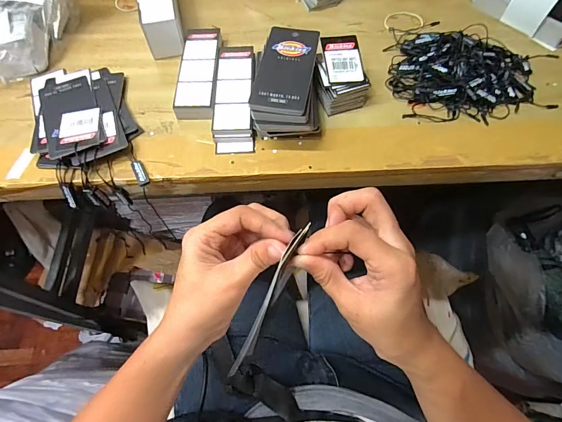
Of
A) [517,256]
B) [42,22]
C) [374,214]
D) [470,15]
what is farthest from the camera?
[517,256]

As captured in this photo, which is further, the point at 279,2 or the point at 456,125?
the point at 279,2

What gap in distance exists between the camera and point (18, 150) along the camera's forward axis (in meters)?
0.32

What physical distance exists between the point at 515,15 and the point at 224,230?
16.64 inches

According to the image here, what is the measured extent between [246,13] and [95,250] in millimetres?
813

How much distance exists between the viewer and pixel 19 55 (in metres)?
0.35

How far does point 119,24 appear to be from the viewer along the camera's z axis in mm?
415

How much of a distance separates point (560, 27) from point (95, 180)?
50.5cm

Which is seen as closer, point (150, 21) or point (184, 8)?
point (150, 21)

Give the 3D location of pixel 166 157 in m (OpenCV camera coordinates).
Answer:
(-0.109, -0.051, 0.320)

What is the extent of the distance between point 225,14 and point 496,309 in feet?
2.61

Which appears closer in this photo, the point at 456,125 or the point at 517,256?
the point at 456,125

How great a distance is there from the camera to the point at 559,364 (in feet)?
2.23

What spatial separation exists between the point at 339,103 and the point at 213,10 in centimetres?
23.0

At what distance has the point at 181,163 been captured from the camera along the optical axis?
0.32 m

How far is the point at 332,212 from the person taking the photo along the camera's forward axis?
0.22m

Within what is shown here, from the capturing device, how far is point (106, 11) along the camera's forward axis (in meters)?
0.42

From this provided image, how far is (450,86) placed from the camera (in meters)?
0.34

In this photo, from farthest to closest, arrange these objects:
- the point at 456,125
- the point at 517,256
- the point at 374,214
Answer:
the point at 517,256, the point at 456,125, the point at 374,214

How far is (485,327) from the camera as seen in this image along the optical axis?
80.6 cm

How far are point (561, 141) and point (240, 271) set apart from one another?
1.078ft

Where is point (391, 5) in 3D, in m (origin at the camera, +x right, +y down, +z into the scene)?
(0.137, -0.257, 0.425)

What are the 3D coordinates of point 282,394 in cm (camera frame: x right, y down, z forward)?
(0.1, 18.1, 33.7)
